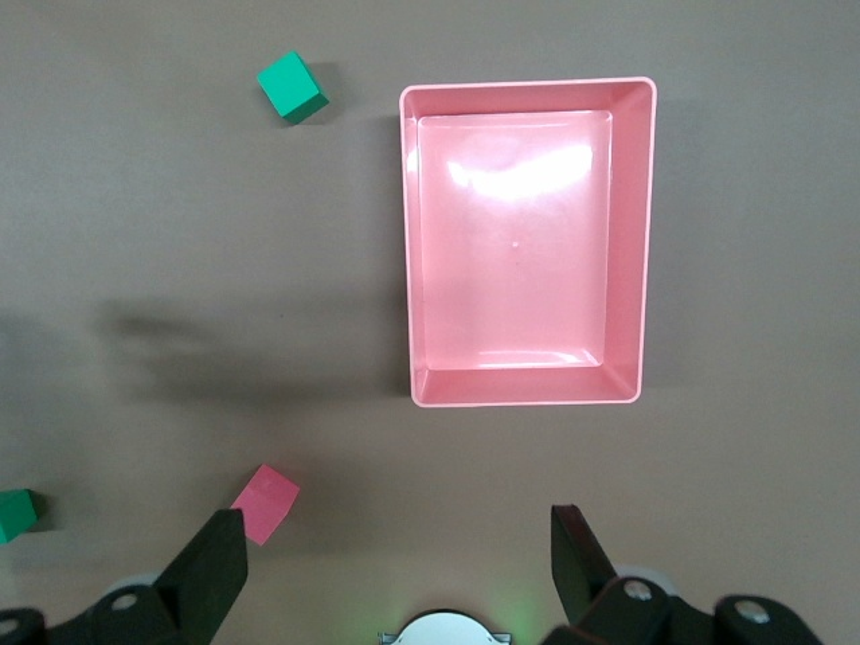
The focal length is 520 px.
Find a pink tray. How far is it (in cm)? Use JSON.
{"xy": [630, 242], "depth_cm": 54.3}
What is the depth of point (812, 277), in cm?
60.5
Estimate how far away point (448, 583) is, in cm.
71.4
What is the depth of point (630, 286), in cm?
54.7
